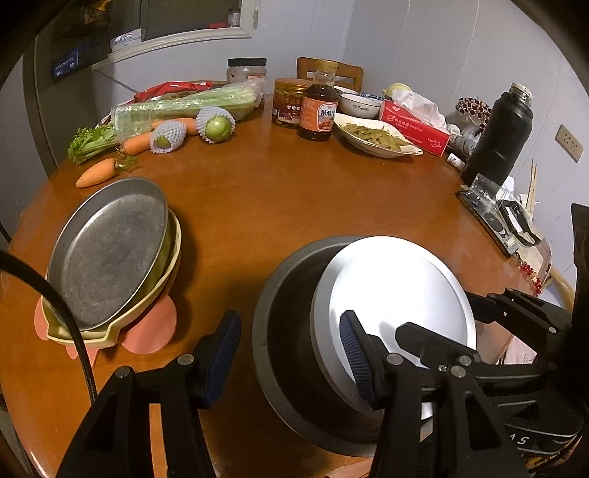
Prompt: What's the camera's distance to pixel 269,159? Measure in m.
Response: Depth: 0.304 m.

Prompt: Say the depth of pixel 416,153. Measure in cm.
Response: It's 33.6 cm away.

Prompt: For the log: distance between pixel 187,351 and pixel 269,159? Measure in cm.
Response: They're about 27.0 cm apart.

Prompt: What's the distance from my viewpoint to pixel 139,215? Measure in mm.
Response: It's about 158 mm away.

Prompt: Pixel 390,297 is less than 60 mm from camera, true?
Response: no

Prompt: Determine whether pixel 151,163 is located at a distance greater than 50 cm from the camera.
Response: no

